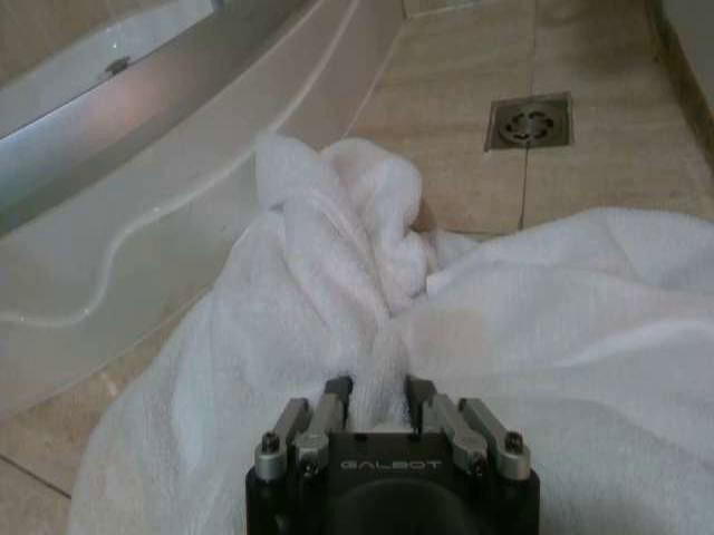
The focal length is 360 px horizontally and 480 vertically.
Say the depth of the towel located at [336, 290]. (Unit: centimetres) Approx. 22.8 centimetres
Say the depth of pixel [685, 168]. (Unit: centimetres) Approx. 33.7 centimetres
Say the depth of pixel [566, 280]. (Unit: centimetres) Approx. 22.2 centimetres
Say the depth of pixel [610, 490]. (Unit: centimetres) Approx. 14.9 centimetres
Say the depth of pixel [359, 352]. (Unit: centimetres) Approx. 20.0 centimetres
Say the depth of pixel [261, 49]. (Unit: centimetres) Approx. 43.1 centimetres
Please tell me the depth of pixel [27, 205] as seen from the camera. (Unit: centimetres) Approx. 34.2 centimetres
Estimate depth: pixel [187, 280]. (Unit: centimetres) Approx. 41.5 centimetres
